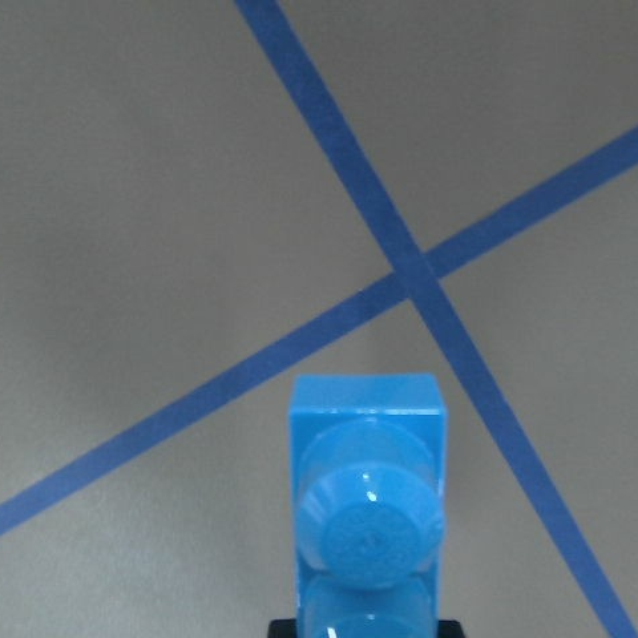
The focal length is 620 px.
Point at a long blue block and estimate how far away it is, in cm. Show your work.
Position in the image: (367, 512)
Edge pixels: (293, 505), (444, 505)
Size in pixels = 444 - 293 = 151 px
Physical size ~ 3.1 cm
Distance = focal length * physical size / size in pixels = 620 * 3.1 / 151 = 12.7 cm
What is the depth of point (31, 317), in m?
0.201
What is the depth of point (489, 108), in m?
0.181
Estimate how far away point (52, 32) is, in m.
0.176
